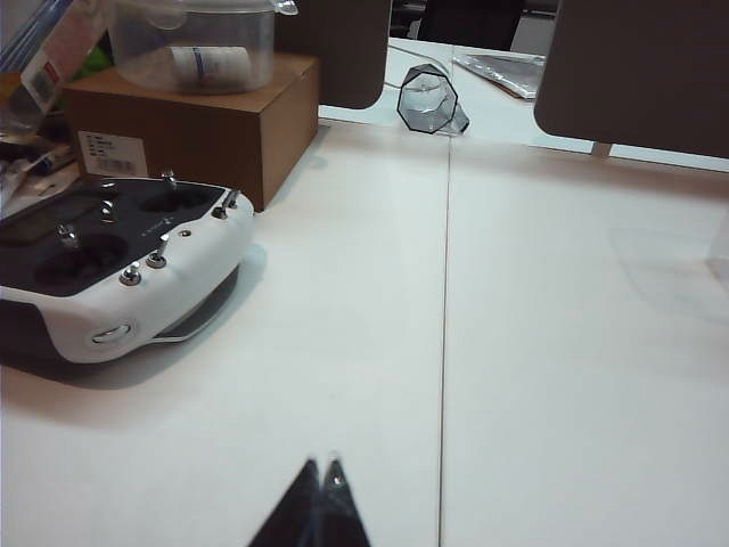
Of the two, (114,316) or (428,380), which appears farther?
(428,380)

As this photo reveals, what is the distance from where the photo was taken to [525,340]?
1.167 ft

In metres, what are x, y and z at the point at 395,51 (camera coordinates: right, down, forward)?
(0.049, -0.469, 1.083)

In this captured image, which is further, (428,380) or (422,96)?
(422,96)

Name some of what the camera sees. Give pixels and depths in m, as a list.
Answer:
- white remote controller [108, 268]: 0.280 m

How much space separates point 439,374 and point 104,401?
0.630ft

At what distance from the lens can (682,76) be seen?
60.1 cm

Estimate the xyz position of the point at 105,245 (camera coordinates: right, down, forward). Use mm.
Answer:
(-156, -18, 303)

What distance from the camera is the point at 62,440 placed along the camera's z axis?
261mm

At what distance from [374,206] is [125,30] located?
0.840ft

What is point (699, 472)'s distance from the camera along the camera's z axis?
0.911 feet

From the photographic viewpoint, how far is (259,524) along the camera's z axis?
9.21 inches

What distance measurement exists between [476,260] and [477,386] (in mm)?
146

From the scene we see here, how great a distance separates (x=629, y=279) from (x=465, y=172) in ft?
0.74

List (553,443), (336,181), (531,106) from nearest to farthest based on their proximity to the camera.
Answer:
(553,443)
(336,181)
(531,106)

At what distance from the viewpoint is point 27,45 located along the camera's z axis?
420 millimetres

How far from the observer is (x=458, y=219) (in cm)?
49.3

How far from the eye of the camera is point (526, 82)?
92.5 centimetres
